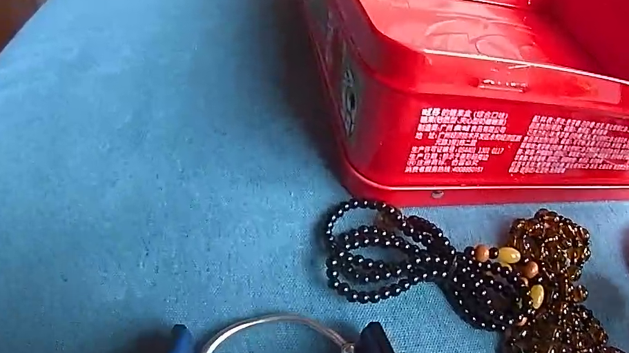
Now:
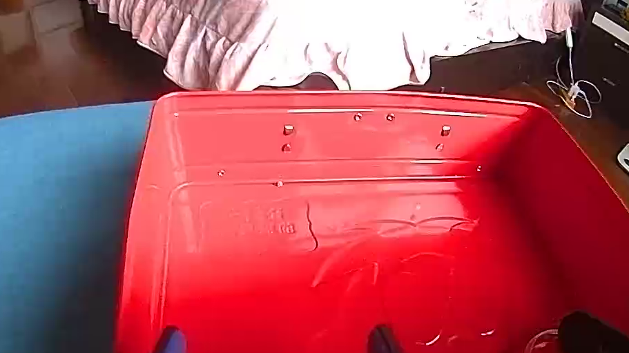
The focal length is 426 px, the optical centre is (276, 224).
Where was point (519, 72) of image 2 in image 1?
hidden
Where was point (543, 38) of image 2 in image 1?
out of view
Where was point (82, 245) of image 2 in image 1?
[230, 13]
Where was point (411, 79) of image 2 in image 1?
hidden
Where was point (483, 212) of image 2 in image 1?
[537, 28]
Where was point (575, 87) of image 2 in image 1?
hidden
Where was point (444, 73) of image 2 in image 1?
hidden
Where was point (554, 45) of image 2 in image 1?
out of view
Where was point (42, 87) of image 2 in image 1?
hidden
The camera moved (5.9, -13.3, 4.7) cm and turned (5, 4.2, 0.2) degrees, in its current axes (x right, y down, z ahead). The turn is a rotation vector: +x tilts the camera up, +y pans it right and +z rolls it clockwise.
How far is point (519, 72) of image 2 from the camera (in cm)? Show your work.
Same point in image 1: hidden, so can't triangulate
Depth by eye ≈ 146.1 cm
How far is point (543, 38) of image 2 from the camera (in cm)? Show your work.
Same point in image 1: out of view, so can't triangulate
Depth by eye ≈ 136.9 cm
